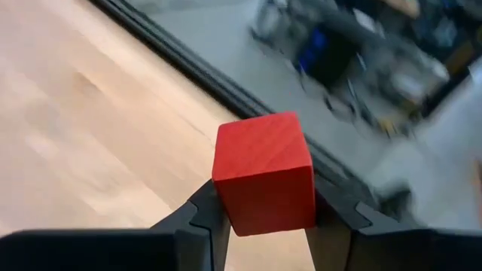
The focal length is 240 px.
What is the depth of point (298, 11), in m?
2.43
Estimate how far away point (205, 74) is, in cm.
36.1
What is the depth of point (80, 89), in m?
0.29
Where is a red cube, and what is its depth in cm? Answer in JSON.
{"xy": [263, 164], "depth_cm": 7.5}
